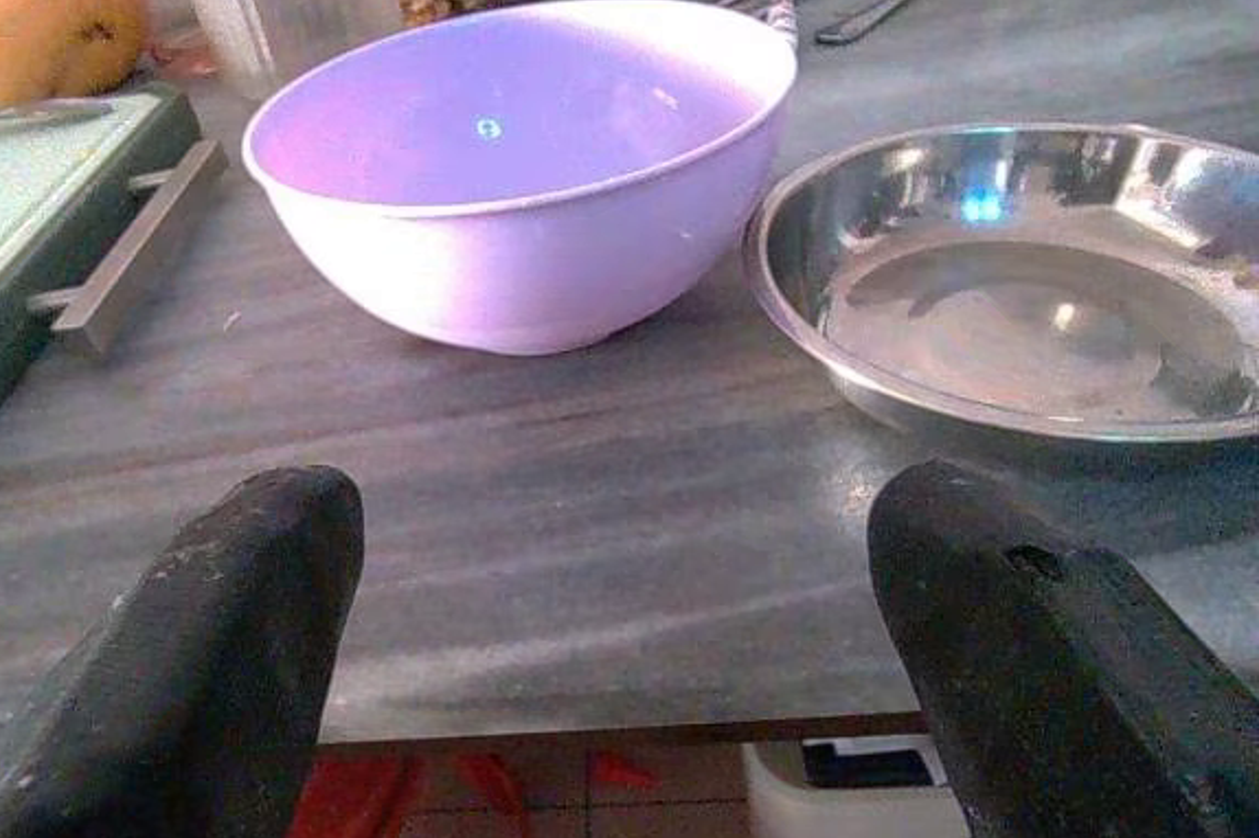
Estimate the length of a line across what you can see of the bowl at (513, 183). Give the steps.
Real size ≈ 11.4 cm
Edge pixels: (281, 222), (779, 139)
Apparent size = √((779 − 281)² + (222 − 139)²) = 505 px
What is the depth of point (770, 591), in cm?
17.4
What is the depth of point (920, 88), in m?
0.345
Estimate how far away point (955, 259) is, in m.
0.241
